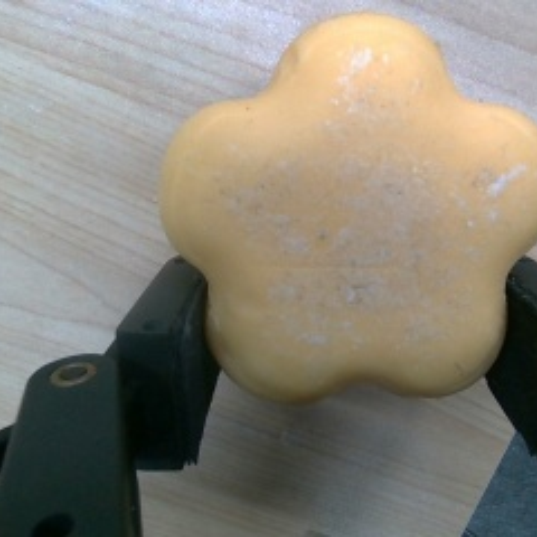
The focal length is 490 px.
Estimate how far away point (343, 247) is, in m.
0.07
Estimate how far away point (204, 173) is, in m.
0.07
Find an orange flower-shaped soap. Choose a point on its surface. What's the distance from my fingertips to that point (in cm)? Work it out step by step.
Where the fingertips would meet: at (357, 296), depth ≈ 11.2 cm
Orange flower-shaped soap: at (361, 186), depth ≈ 7.2 cm
Ahead = object depth - fingertip depth = 7.2 - 11.2 = -4.0 cm
Right of the fingertips ≈ -0.3 cm
Down from the fingertips ≈ -1.9 cm
Distance = √(ahead² + right² + down²) = √((-4.0)² + (-0.3)² + (-1.9)²) = 4.4 cm
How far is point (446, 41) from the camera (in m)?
0.11
